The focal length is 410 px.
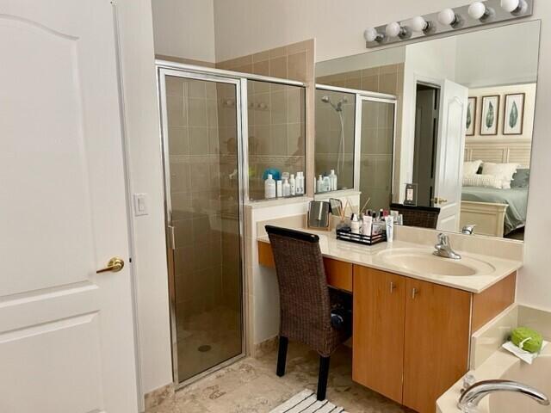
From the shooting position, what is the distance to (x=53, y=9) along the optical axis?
1.63m

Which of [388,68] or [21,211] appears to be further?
[388,68]

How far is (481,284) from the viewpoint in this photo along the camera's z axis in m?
1.76

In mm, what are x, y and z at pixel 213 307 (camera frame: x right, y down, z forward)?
(-433, 702, 2838)

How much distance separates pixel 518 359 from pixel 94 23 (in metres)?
2.42

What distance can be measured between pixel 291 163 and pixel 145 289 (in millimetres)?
1366

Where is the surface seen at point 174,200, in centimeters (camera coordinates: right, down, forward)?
(-60, -3, 241)

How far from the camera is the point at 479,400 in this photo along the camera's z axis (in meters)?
1.55

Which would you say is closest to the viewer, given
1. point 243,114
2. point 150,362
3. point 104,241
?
point 104,241

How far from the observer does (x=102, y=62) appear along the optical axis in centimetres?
178

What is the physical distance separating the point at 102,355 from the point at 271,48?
235 cm

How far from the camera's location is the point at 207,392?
2473 millimetres

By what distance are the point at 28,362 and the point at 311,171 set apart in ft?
6.63

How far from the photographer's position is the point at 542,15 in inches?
74.4

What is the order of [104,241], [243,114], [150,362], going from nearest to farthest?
[104,241], [150,362], [243,114]

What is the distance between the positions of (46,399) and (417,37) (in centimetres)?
259

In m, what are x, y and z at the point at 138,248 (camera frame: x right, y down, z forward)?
(-0.72, 0.22, 2.15)

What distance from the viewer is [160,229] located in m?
2.23

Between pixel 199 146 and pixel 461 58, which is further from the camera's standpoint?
pixel 199 146

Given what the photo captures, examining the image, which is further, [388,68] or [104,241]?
[388,68]

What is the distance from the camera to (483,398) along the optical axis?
5.53ft

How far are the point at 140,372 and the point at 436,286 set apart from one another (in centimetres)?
159

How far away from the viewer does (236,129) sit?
2691 mm
